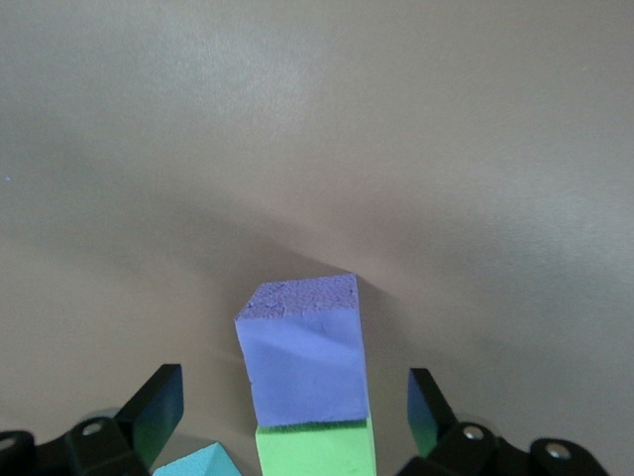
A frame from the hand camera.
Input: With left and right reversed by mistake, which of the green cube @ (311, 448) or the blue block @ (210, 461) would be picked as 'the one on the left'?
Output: The green cube
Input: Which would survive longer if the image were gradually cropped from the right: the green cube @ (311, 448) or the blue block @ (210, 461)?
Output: The blue block
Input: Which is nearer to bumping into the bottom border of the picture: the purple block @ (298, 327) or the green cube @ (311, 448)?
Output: The green cube
